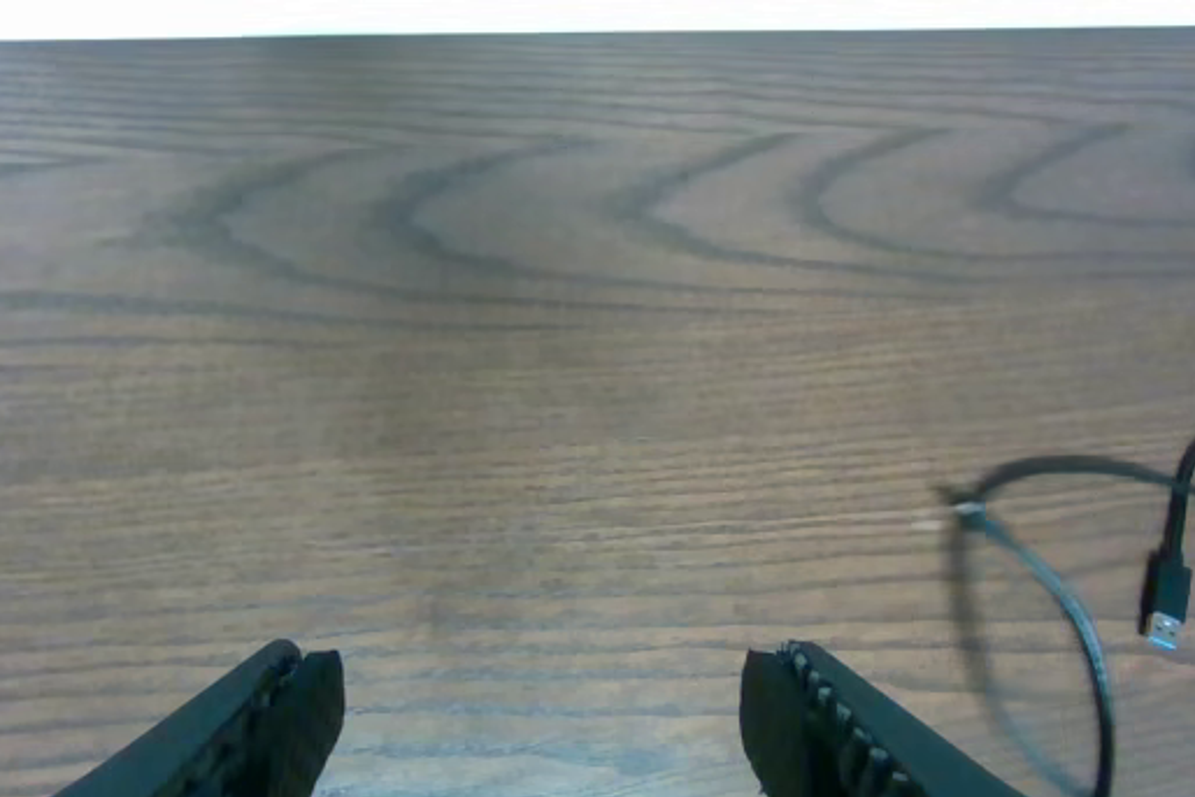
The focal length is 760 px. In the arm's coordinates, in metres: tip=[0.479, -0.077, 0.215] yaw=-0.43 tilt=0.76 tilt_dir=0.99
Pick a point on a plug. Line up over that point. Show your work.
Plug: at (1168, 572)
Spot straight below the gripper: (463, 658)
Gap right in the picture ≈ 0.327 m
Gap up in the picture ≈ 0.039 m
Picture right, in the arm's axes = (cos(yaw), sin(yaw)) = (cos(-0.43), sin(-0.43)) = (0.909, -0.417)
Picture up, in the arm's axes = (-sin(yaw), cos(yaw)) = (0.417, 0.909)
Move = gap right × picture right + gap up × picture up = 0.327 × (0.909, -0.417) + 0.039 × (0.417, 0.909) = (0.314, -0.101) m
New position = tip + move = (0.479, -0.077) + (0.314, -0.101) = (0.793, -0.178) m
Distance to move = √(0.314² + (-0.101)²) = 0.330 m
Lined up already (within 0.02 m)? 0.330 ≥ 0.02, so no
